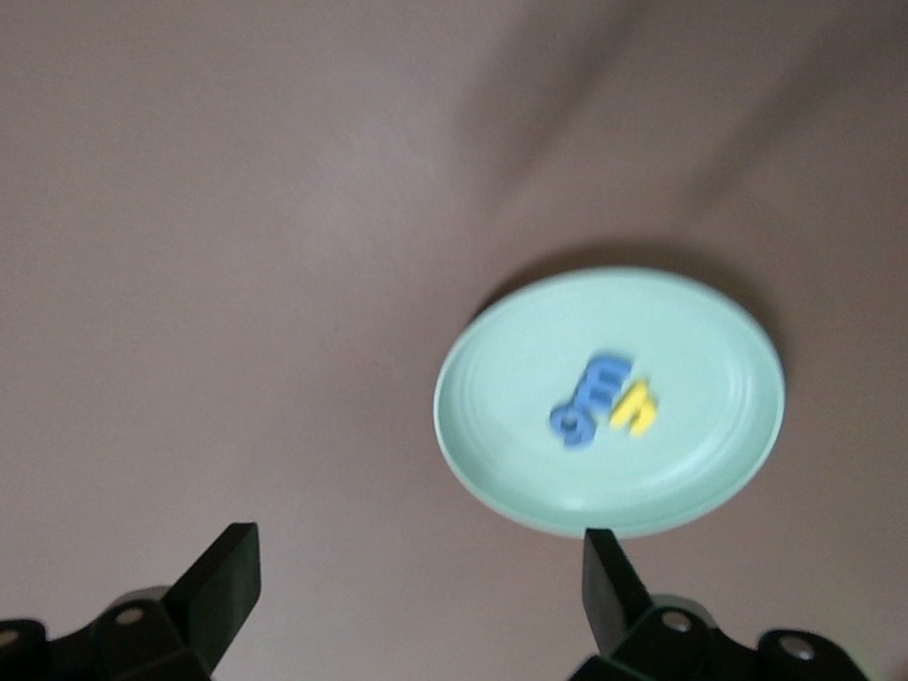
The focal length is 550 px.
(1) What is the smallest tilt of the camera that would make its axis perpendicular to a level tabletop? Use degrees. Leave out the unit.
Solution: 33
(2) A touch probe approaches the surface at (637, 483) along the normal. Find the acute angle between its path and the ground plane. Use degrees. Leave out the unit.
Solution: 74
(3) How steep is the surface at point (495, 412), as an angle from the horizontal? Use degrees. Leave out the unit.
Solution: 9
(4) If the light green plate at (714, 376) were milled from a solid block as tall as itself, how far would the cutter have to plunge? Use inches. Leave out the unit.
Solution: 1
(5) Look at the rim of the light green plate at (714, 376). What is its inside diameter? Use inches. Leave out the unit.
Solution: 8
